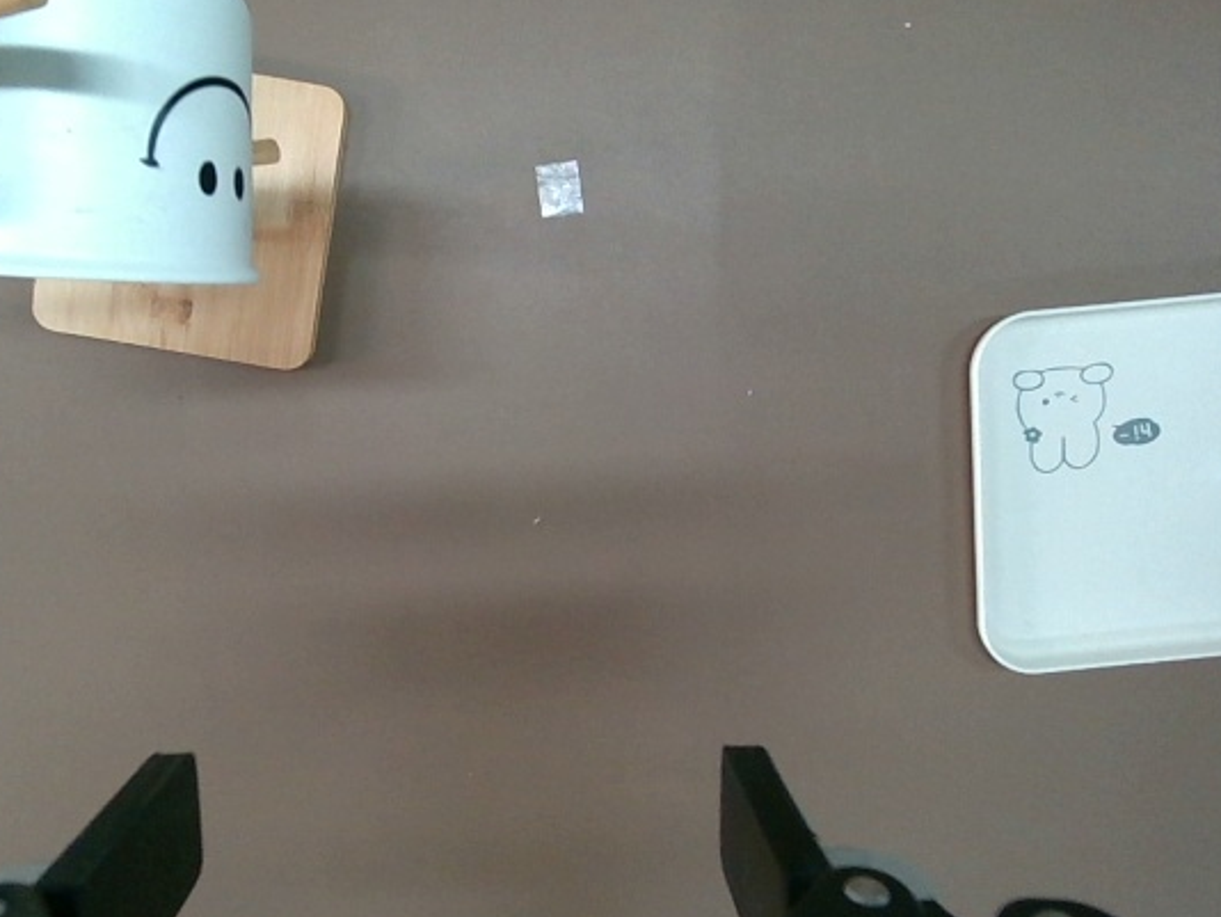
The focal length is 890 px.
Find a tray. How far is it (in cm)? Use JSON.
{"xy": [1105, 408], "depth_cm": 52.0}
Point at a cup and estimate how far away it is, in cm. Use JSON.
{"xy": [81, 122], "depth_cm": 22.0}
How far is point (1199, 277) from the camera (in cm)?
51.3
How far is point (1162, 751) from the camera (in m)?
0.549
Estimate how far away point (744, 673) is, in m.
0.539
